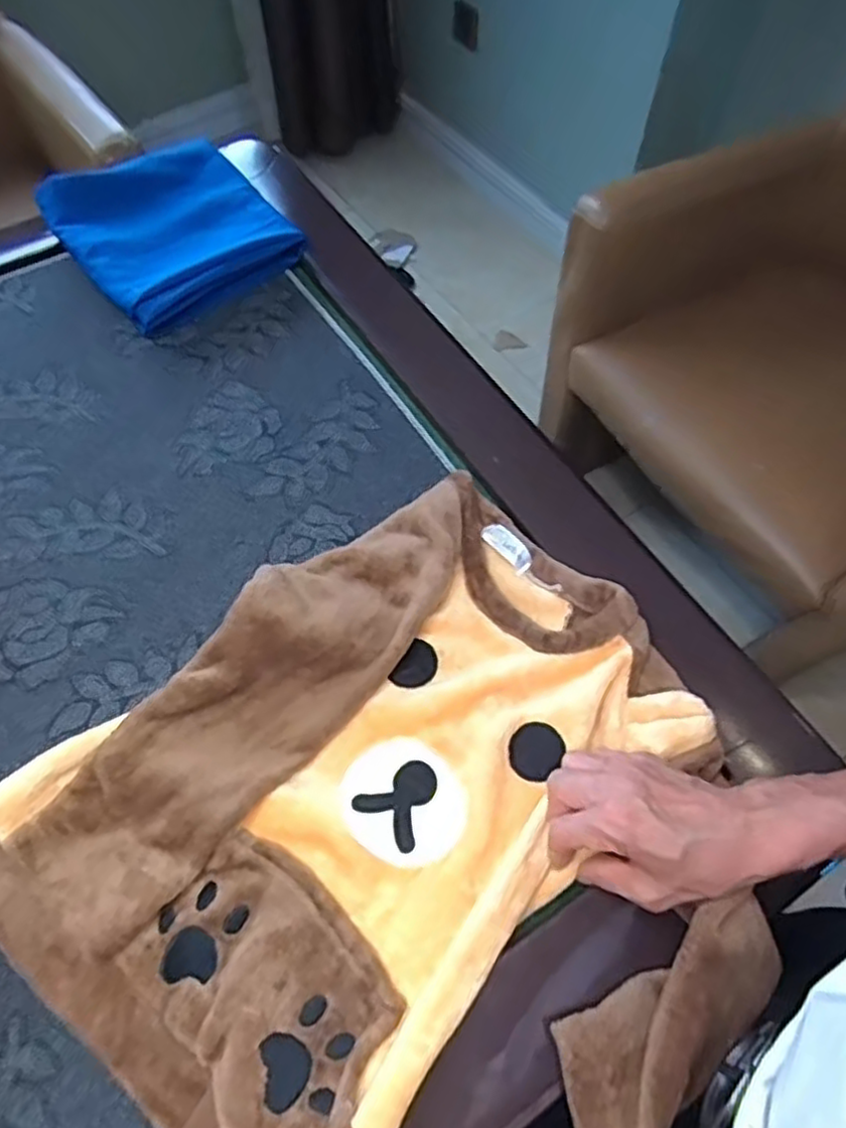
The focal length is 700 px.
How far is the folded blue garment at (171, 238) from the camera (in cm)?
72.4
